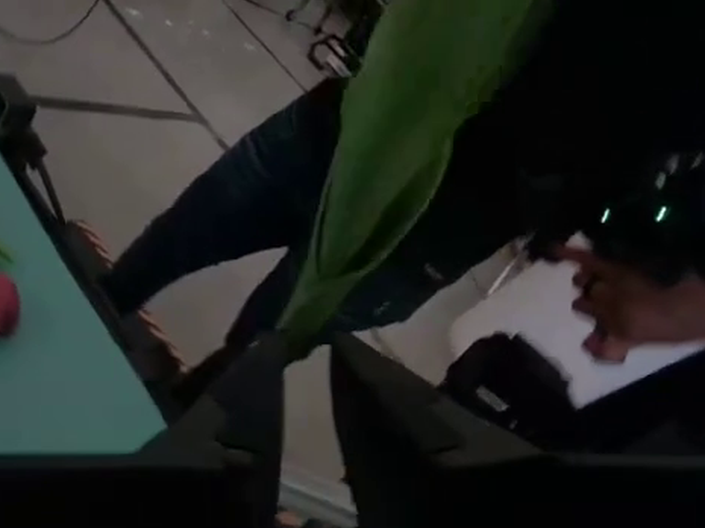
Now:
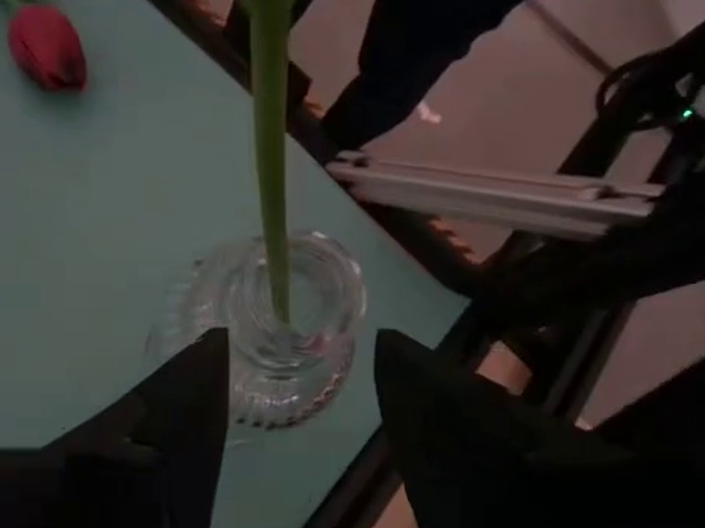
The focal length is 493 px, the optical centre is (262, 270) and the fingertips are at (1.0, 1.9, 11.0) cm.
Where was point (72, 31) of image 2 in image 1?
[18, 298]
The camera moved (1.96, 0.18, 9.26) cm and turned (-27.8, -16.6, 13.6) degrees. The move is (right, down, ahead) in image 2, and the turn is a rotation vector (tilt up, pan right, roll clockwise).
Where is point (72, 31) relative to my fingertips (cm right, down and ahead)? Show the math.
In image 1: (18, 298)
Lens distortion: small
Corrected for the turn = (18, 298) rotated by (27.8, 16.6, -13.6) degrees = (153, 96)
Parallax in x = 153 - 72 = 81 px
Pixels from centre = 153 - 262 = -109 px
Depth = (focal length * move right - pixels from centre * move ahead) / parallax = (493 * 1.96 - (-109) * 9.26) / 81 = (966.28 - (-1009.34)) / 81 = 1975.62 / 81 = 24.4 cm
Right of the camera: about -9.6 cm
Down from the camera: about -12.0 cm
From the fingertips = (right, down, depth) - fingertips = (-9.6, -12.0, 24.4) - (1.0, 1.9, 11.0) = (-10.6, -13.9, 13.4) cm
Between the fingers? no
